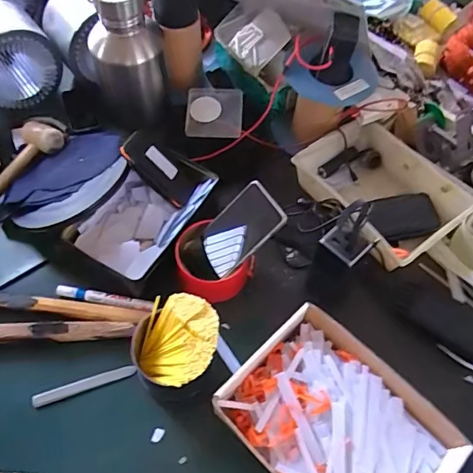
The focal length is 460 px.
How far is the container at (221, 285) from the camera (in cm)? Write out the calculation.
Edge pixels: (177, 238), (239, 292)
Actual span ≈ 11.7 cm
Apparent span = √((239 − 177)² + (292 − 238)²) = 82 px
Distance = focal length × actual span ÷ apparent span = 460 × 11.7 ÷ 82 = 65.6 cm
